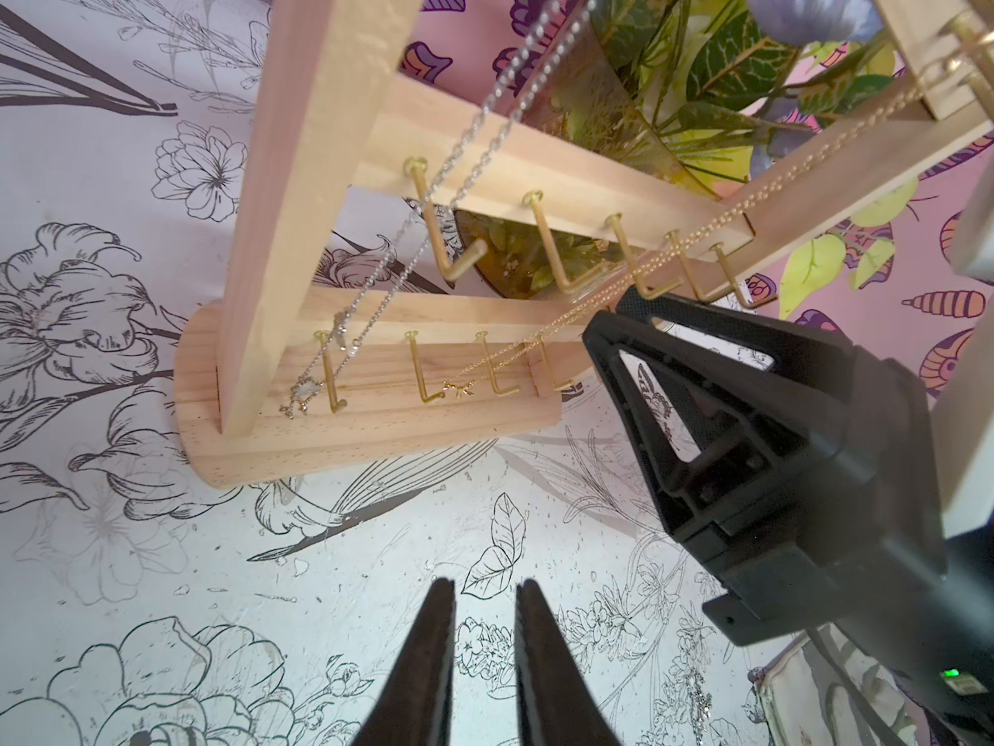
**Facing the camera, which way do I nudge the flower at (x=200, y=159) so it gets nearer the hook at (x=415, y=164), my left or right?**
left

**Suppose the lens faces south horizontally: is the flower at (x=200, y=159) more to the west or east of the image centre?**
east

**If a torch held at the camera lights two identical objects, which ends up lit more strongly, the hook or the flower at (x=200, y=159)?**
the hook

